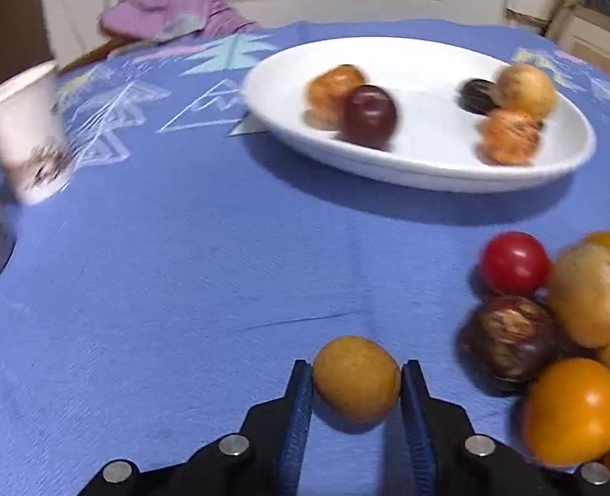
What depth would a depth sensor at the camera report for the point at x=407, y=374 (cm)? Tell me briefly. Roughly 10.7 cm.
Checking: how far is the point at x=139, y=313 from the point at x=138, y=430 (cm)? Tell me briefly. Somewhere around 5.5 cm.
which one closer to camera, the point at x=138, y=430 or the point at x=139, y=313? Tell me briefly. The point at x=138, y=430 is the nearer one.
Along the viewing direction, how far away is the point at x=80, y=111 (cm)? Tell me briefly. Depth: 33.2 cm.
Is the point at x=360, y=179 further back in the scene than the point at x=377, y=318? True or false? true
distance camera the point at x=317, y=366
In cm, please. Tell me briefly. Around 11.6 cm.
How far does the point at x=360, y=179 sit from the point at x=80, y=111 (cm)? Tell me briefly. That's roughly 30.5 cm.
